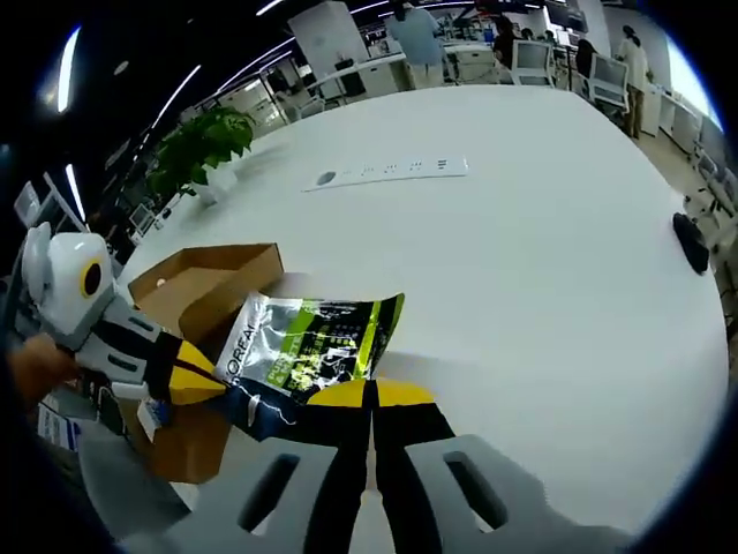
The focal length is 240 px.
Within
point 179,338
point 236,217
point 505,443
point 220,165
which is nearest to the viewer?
point 505,443

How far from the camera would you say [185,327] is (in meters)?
0.163

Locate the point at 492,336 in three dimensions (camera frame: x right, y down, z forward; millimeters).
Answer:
(101, 53, 179)

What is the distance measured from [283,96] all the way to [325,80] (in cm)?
248.6

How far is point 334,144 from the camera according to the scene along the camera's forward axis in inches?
20.85

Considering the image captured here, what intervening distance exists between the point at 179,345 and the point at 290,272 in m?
0.179

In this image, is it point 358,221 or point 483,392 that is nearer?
point 483,392

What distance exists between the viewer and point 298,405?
13.2 centimetres

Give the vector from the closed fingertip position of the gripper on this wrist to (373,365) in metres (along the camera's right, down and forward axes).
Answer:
(-0.010, -0.001, 0.008)

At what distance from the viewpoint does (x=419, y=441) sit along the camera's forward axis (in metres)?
0.062

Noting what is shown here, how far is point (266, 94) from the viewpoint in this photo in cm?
432.6

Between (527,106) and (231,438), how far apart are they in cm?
83.2

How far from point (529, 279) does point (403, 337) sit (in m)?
0.131

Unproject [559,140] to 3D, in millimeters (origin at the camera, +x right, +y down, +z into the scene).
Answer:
(350, -244, 295)

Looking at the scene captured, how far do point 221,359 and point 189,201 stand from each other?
1.076 m

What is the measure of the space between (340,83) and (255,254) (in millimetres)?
4771

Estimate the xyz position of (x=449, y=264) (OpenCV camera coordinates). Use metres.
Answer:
(0.078, -0.008, 0.233)

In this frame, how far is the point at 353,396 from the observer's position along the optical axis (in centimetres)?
9.1

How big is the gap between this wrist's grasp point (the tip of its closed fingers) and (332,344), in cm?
4.5

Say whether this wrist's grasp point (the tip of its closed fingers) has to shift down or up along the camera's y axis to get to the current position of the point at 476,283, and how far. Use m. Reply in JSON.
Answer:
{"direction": "up", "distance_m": 0.045}

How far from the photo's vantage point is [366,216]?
1.051ft

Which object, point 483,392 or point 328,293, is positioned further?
point 328,293

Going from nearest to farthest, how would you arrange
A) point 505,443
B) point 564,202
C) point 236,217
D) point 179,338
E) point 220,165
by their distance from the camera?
point 505,443
point 179,338
point 564,202
point 236,217
point 220,165

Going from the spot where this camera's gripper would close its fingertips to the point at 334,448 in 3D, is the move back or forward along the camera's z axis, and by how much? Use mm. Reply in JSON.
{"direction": "back", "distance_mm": 70}

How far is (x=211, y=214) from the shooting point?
58.6 cm

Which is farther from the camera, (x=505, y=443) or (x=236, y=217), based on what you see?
(x=236, y=217)

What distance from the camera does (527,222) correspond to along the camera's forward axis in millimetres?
229
